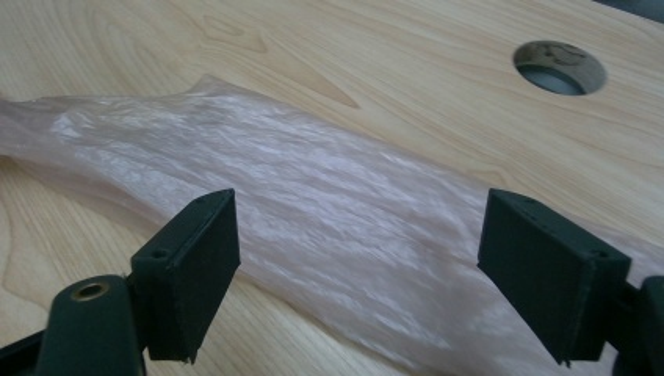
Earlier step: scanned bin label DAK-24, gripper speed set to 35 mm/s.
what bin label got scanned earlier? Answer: The bin label scanned earlier was DAK-24.
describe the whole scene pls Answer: A long, crumpled piece of thin translucent plastic lies diagonally across a light wood-grain surface. Two black gripper fingers reach in from the lower left and lower right, open over the plastic. There is a round hole in the surface at the upper right.
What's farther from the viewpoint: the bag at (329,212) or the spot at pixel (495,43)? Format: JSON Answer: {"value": "spot at pixel (495,43)"}
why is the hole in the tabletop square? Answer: The hole in the tabletop is round, not square.
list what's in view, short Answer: crumpled translucent plastic, wood-grain surface, round hole, black gripper fingers
